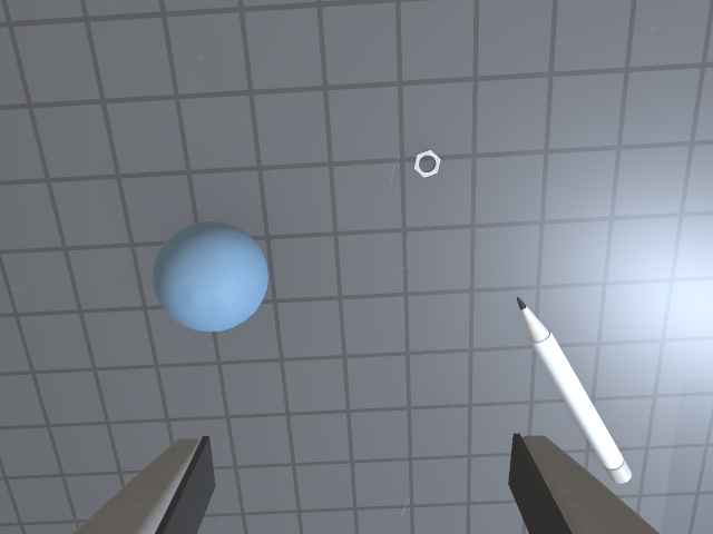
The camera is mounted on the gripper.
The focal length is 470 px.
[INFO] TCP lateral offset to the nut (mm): right by 30
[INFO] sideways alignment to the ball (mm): left by 53
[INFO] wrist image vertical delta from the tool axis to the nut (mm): up by 59
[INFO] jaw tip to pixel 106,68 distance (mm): 174
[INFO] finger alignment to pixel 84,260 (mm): left by 121 and up by 19
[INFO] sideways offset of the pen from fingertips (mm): right by 99
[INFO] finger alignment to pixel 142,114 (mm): left by 87 and up by 80
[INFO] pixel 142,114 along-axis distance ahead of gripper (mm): 105
